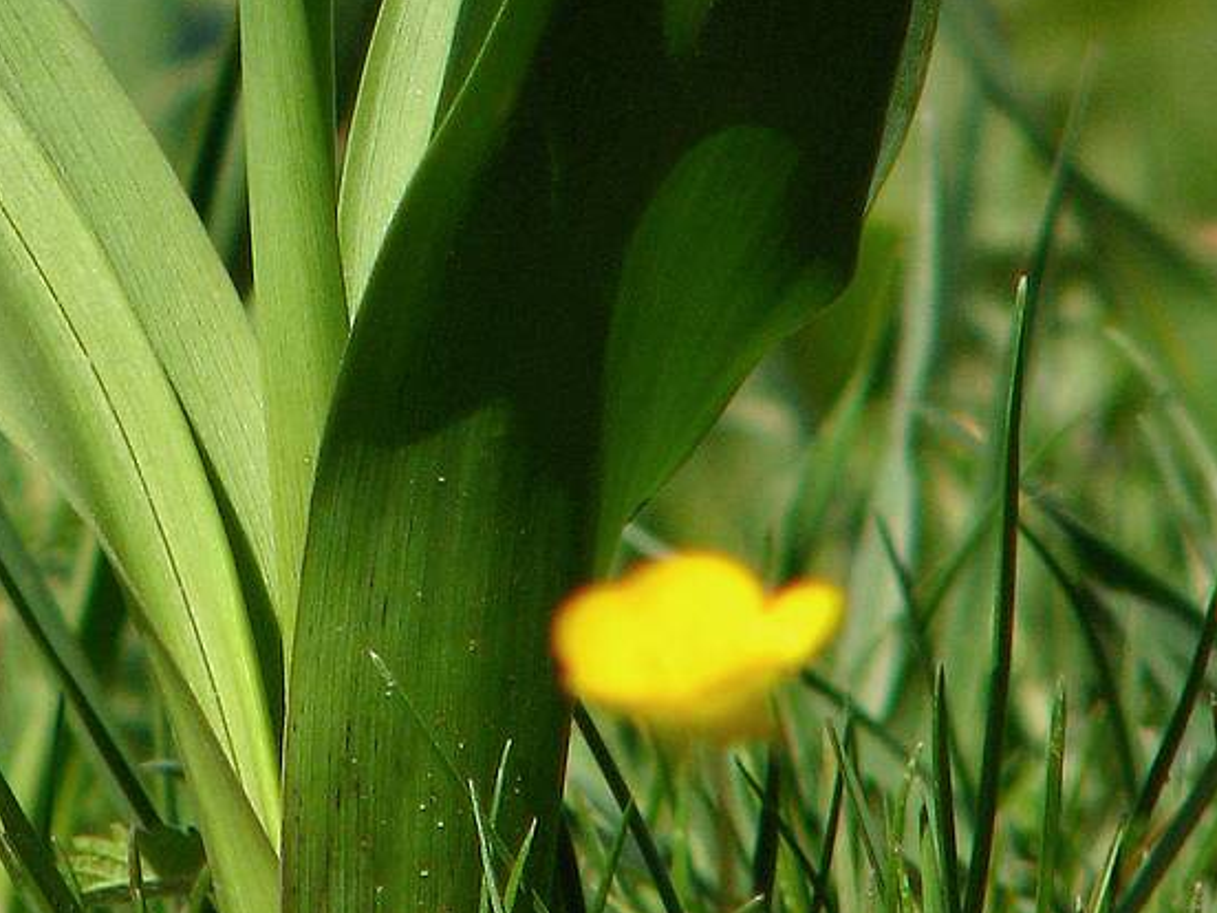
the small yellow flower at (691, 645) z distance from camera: 33.5 cm.
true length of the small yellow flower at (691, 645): 2.0 cm.
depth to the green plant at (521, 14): 38.2 cm.
